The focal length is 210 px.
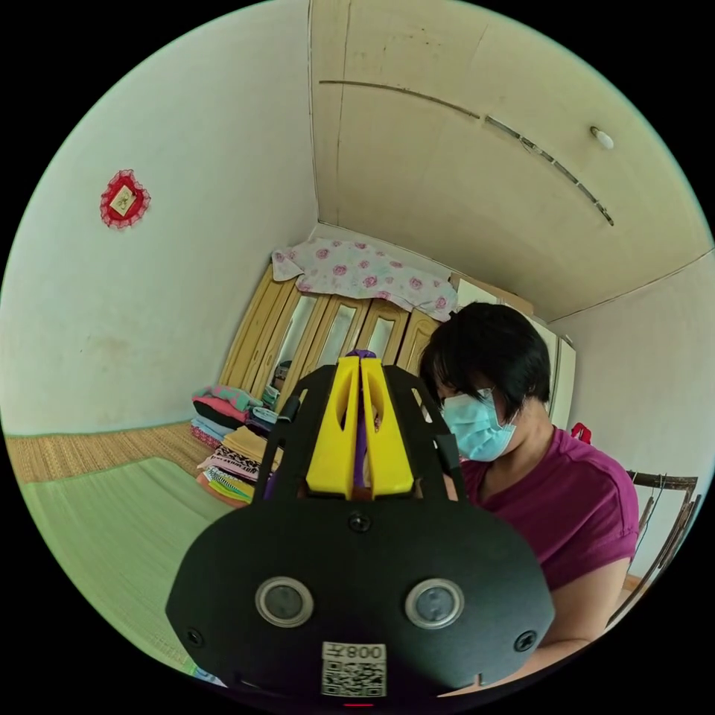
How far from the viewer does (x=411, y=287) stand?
7.857 feet

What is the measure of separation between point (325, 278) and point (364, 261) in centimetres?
54.9

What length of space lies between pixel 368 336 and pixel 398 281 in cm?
76.5

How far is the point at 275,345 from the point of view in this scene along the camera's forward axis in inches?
85.72

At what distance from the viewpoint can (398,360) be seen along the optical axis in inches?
93.85

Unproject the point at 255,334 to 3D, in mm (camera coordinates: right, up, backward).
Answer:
(-1160, 334, -2135)

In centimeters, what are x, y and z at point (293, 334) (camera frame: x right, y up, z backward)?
(-76.2, 35.6, -232.4)

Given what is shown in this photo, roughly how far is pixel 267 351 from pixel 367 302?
1.288m

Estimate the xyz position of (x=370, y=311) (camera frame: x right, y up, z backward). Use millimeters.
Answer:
(128, 643, -2473)

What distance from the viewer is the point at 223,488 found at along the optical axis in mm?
999

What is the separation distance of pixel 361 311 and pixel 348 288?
0.312 metres

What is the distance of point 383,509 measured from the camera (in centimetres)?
5.0

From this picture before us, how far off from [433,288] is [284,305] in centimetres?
184.8

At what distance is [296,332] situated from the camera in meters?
2.330

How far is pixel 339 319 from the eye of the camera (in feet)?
7.966

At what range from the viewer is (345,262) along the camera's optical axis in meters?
2.394

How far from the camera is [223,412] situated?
5.042 feet
